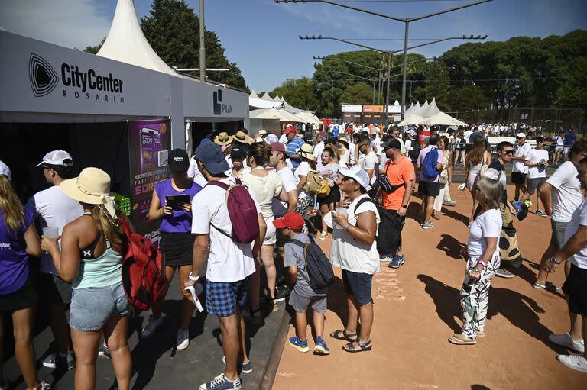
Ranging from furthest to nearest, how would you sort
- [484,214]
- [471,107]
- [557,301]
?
[471,107]
[557,301]
[484,214]

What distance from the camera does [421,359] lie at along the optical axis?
398 centimetres

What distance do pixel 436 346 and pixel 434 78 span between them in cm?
8234

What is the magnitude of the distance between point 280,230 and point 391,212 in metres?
1.73

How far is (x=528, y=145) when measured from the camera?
9820mm

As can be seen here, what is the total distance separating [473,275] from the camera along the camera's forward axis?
390 centimetres

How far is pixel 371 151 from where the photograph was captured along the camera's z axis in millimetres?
8727

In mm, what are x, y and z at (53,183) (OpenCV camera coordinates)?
(-2155, -103, 3473)

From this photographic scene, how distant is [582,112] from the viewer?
3116cm

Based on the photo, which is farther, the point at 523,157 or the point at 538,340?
the point at 523,157

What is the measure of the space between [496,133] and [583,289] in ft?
117

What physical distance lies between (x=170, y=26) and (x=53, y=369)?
43.9m

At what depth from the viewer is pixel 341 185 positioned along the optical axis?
3.66 metres

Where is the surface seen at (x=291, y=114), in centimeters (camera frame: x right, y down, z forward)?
(-10, -403, 1941)

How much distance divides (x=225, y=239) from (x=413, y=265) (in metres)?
4.47

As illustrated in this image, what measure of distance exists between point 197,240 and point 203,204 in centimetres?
29

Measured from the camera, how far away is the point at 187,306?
3.79 meters

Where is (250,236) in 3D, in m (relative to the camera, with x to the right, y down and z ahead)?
(-0.33, 0.32, 2.99)

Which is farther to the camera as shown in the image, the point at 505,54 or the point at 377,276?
the point at 505,54

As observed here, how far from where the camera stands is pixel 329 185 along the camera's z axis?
7.00m

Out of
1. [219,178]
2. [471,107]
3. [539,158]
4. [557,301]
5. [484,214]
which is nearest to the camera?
[219,178]

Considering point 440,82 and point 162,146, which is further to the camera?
point 440,82

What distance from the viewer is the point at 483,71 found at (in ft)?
256
